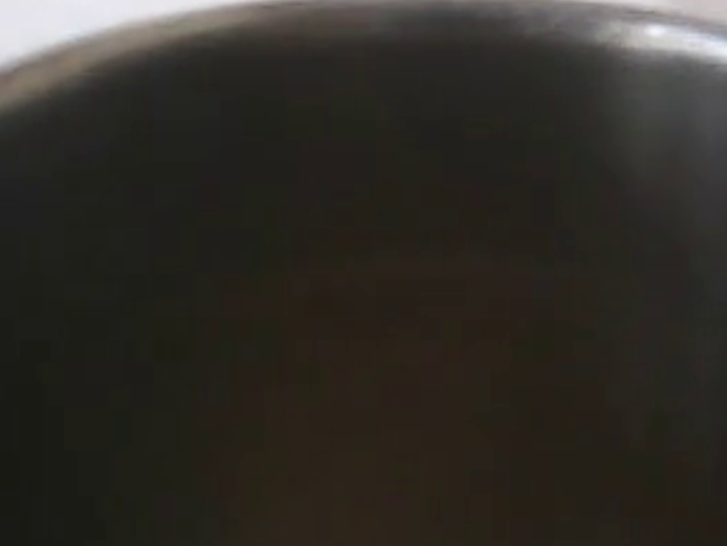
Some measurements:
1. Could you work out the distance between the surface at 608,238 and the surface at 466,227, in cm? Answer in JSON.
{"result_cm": 1.2}
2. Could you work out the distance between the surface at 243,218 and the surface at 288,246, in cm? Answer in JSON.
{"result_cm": 0.5}
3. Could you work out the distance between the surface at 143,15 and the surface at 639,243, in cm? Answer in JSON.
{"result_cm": 22.9}
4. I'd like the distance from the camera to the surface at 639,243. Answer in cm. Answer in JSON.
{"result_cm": 11.3}
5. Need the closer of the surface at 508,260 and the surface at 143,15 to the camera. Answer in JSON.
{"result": "surface at 508,260"}
